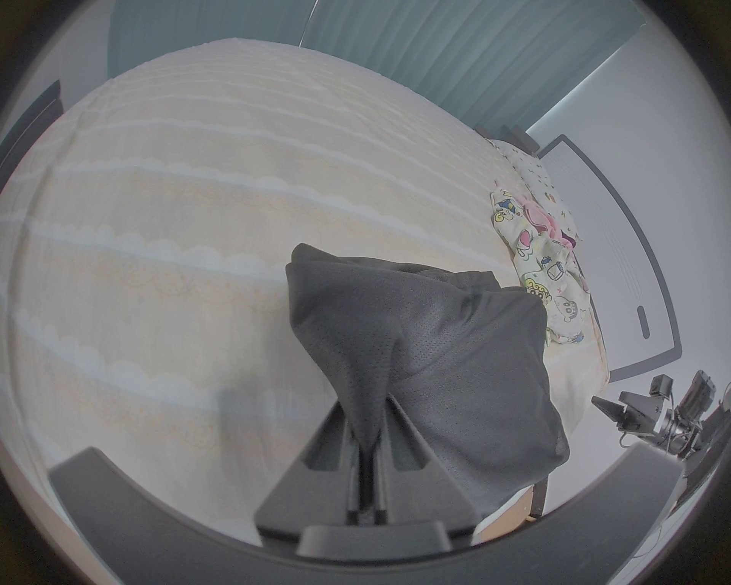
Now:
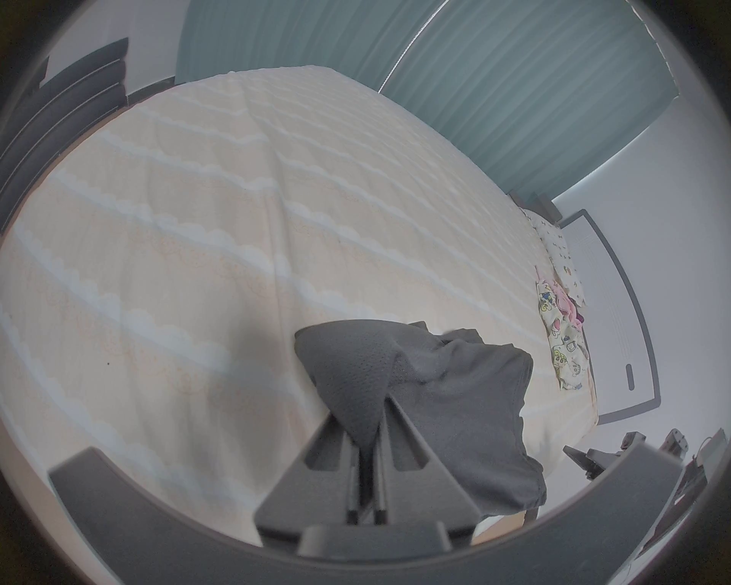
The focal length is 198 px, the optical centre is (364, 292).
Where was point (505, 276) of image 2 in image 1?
[392, 162]
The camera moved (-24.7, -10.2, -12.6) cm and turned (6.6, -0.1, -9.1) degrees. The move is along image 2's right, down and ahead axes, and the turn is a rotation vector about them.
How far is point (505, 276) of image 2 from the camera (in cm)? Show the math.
Same point in image 1: (392, 162)
Lens distortion: too large to triangulate
Depth ~ 37.7 cm
